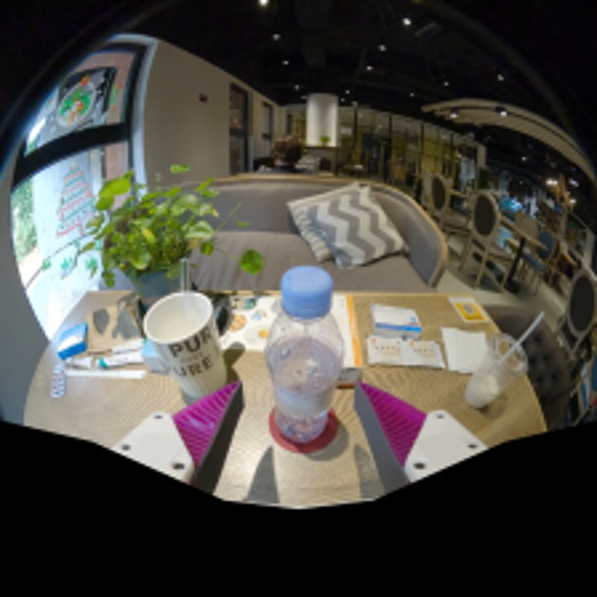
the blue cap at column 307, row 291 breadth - 2.9 cm
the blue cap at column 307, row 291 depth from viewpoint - 13.5 cm
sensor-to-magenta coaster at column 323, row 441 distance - 25.2 cm
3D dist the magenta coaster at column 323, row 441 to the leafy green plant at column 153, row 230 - 39.9 cm
